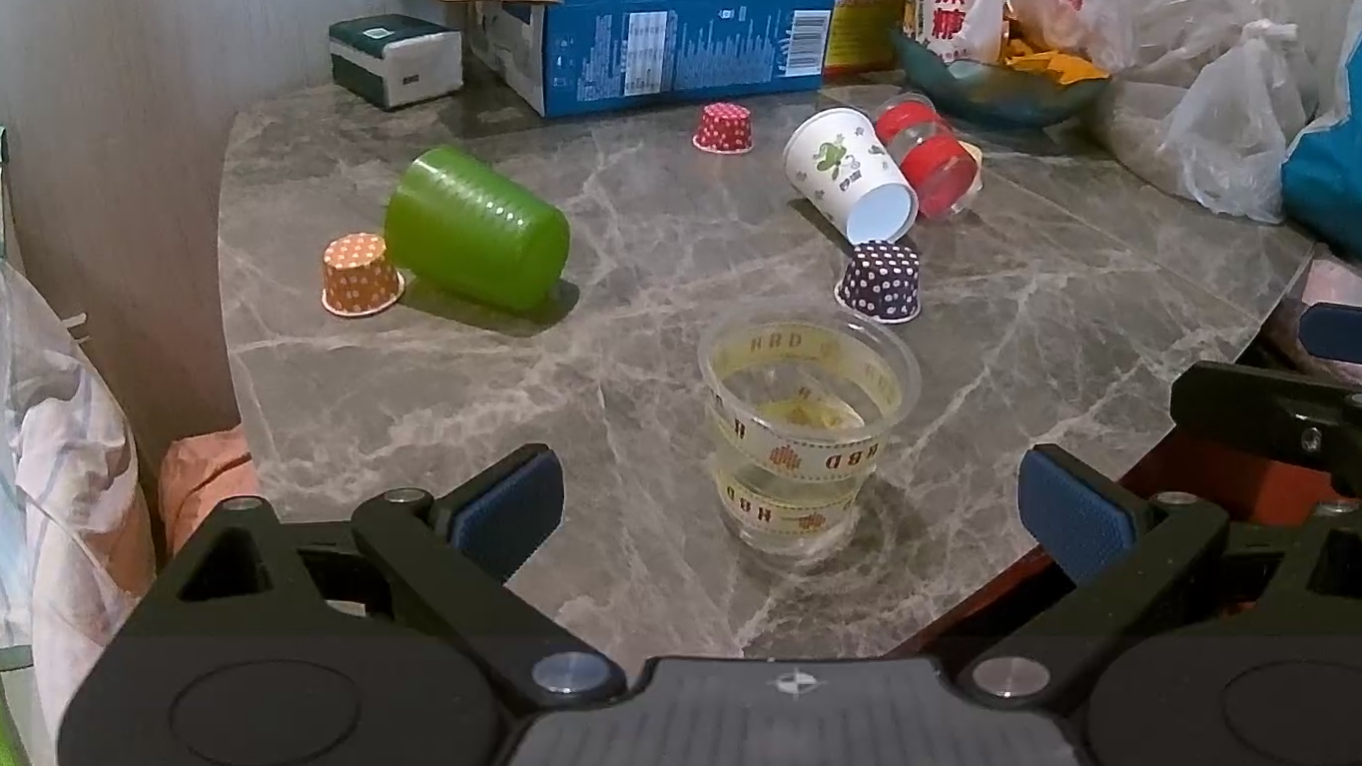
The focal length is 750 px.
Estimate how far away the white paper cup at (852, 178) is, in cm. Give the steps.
Real span ≈ 5.6 cm
Opposite edges: (812, 204), (888, 156)
Span in the image = √((888 - 812)² + (204 - 156)²) = 90 px
Distance = focal length × real span / span in the image = 750 × 5.6 / 90 = 46.7 cm
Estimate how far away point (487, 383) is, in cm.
31.8
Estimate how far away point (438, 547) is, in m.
0.080
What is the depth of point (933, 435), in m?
0.328
